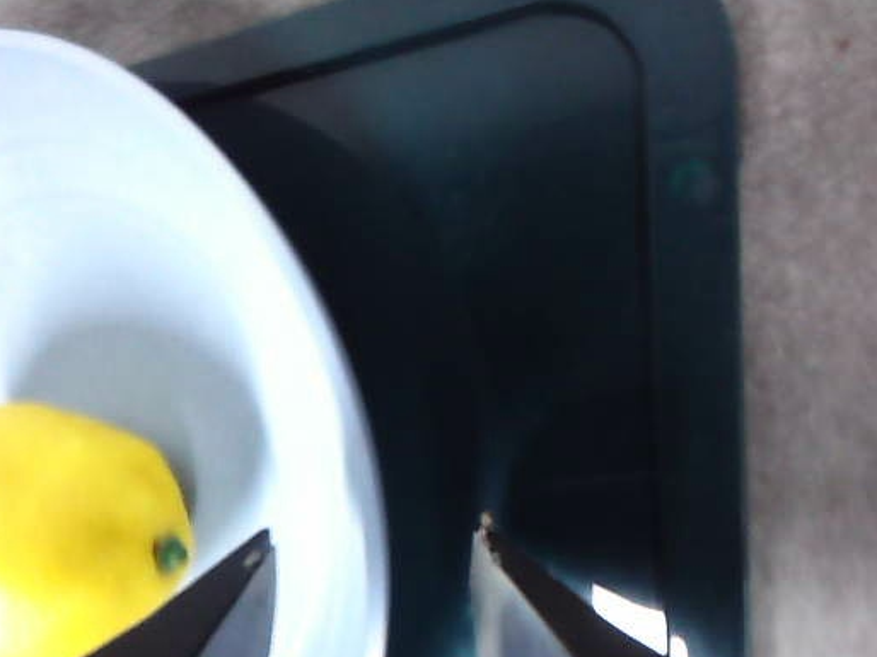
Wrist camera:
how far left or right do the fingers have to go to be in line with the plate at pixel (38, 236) Roughly 7.9 centimeters to the left.
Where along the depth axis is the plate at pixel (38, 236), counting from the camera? Its depth is about 18.0 centimeters.
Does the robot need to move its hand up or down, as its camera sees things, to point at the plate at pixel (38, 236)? The answer is up.
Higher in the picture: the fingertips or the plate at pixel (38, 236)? In the picture, the plate at pixel (38, 236) appears higher than the fingertips.
